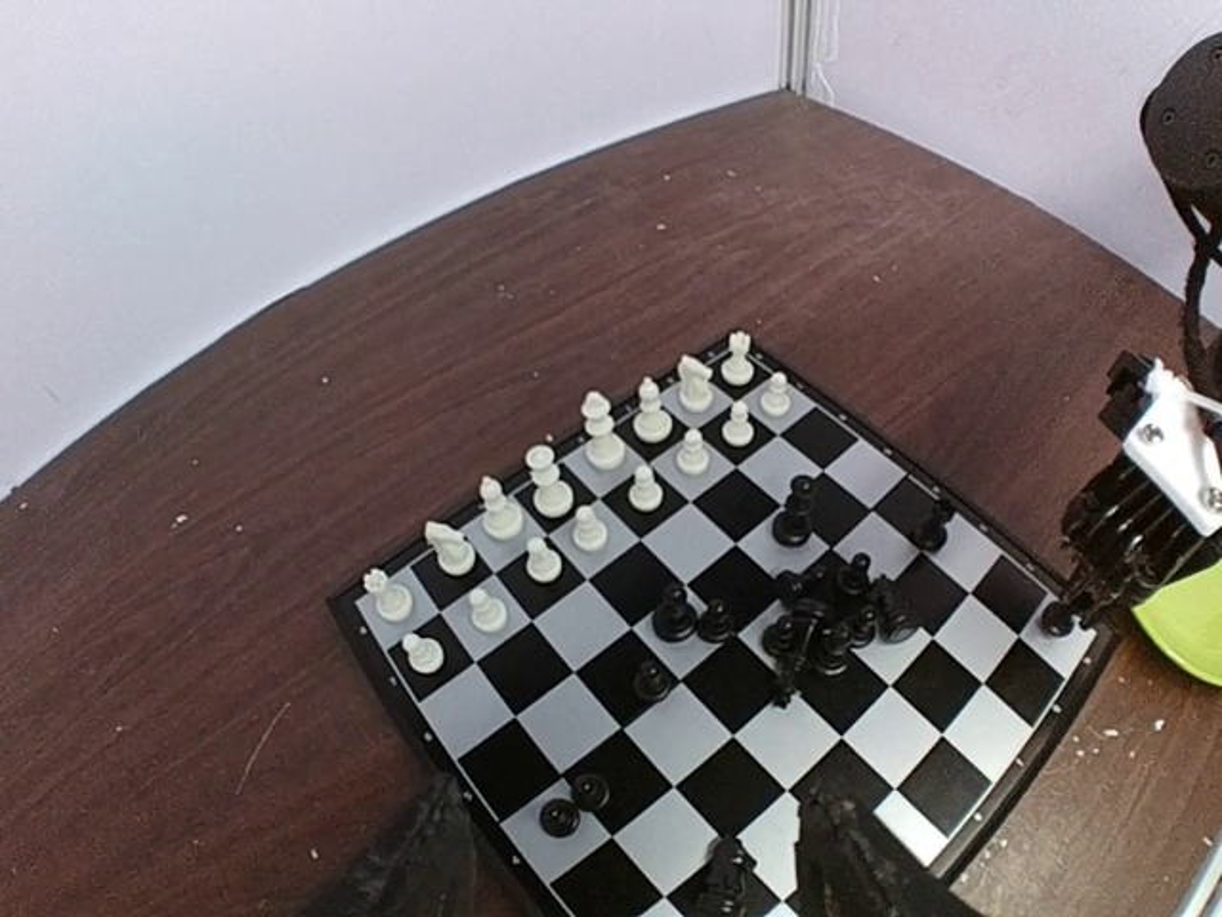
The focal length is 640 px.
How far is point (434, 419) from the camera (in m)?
0.380
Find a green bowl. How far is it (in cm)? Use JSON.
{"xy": [1180, 619], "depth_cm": 25.2}
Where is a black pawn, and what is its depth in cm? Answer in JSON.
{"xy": [795, 520], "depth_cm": 29.1}
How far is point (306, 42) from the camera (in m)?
0.378
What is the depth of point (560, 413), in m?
0.373
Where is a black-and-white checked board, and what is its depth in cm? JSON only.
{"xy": [940, 725], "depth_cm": 23.5}
